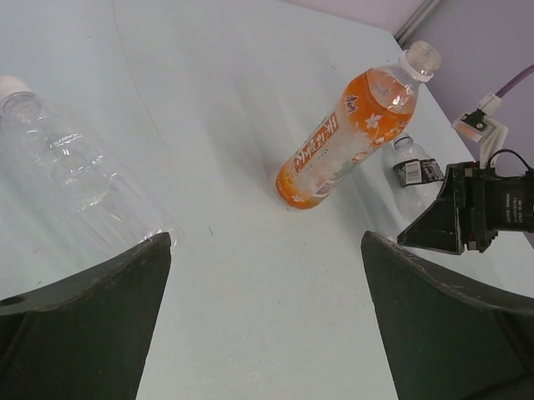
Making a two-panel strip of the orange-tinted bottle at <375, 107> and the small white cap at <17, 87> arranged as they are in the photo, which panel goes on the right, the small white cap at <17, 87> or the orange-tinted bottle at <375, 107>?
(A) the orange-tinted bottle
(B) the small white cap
(A)
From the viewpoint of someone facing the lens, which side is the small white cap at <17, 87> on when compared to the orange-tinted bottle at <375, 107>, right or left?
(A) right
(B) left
(A)
